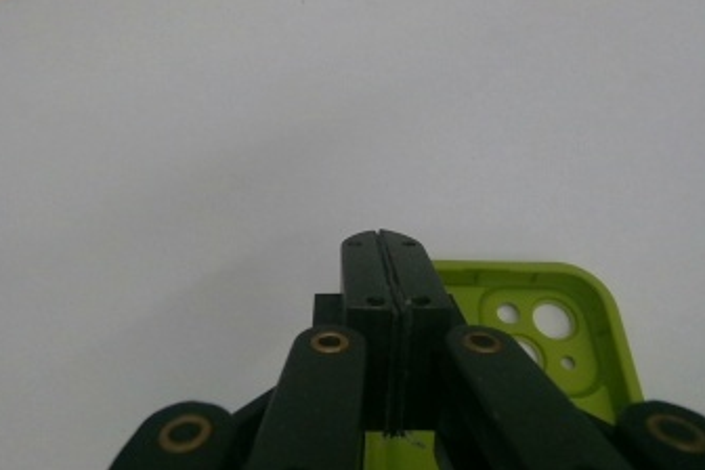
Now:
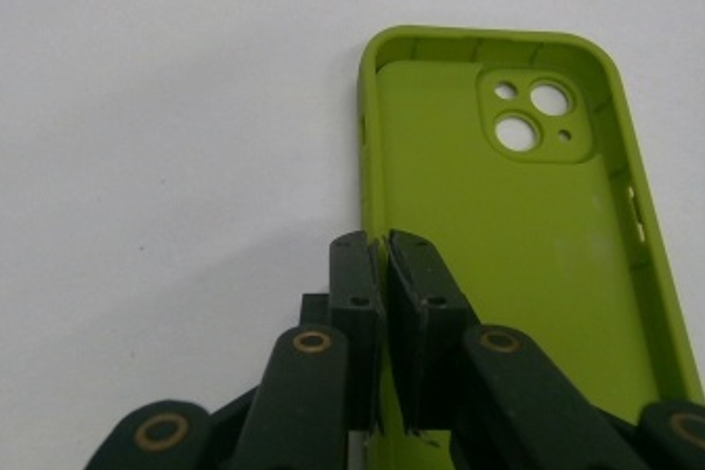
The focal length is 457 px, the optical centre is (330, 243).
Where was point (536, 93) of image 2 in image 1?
[538, 312]
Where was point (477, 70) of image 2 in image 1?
[480, 292]
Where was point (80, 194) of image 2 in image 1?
[106, 427]
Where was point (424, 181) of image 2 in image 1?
hidden
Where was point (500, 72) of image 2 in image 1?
[503, 292]
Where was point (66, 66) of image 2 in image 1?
[104, 291]
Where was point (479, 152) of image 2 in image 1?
hidden
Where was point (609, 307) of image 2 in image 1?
out of view
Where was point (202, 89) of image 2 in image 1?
[222, 314]
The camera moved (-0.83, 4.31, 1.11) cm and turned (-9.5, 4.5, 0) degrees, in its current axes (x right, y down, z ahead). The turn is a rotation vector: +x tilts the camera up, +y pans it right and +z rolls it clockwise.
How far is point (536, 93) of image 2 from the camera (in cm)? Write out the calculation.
Match in image 1: (538, 312)
Lens distortion: small
Corrected for the turn = (538, 312) rotated by (9.5, -4.5, 0) degrees = (494, 235)
Disparity in y = 235 - 93 = 142 px
Pixels from centre = 235 - 243 = -8 px
Depth = (focal length * move down - pixels from centre * move ahead) / disparity = (457 * 4.31 - (-8) * 1.11) / 142 = (1969.67 - (-8.88)) / 142 = 1978.55 / 142 = 13.9 cm
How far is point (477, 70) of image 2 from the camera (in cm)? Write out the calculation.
Match in image 1: (480, 292)
Lens distortion: small
Corrected for the turn = (480, 292) rotated by (9.5, -4.5, 0) degrees = (441, 216)
Disparity in y = 216 - 70 = 146 px
Pixels from centre = 216 - 243 = -27 px
Depth = (focal length * move down - pixels from centre * move ahead) / disparity = (457 * 4.31 - (-27) * 1.11) / 146 = (1969.67 - (-29.97)) / 146 = 1999.64 / 146 = 13.7 cm
